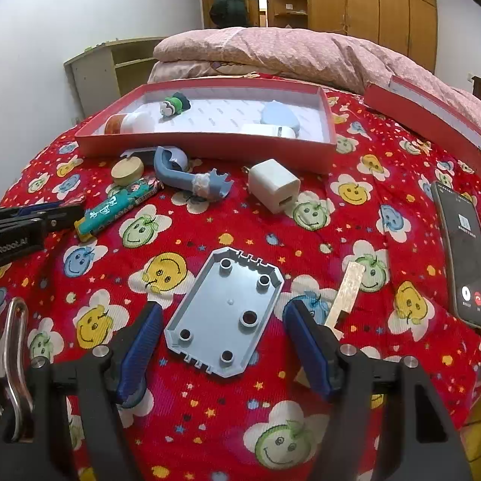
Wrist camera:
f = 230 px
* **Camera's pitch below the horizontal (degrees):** 54 deg
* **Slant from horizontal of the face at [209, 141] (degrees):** 82 deg
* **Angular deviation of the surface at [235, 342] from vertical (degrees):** 87 deg
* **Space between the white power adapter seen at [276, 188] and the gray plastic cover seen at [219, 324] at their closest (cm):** 4.0 cm
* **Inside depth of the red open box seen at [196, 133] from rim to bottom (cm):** 2.9 cm
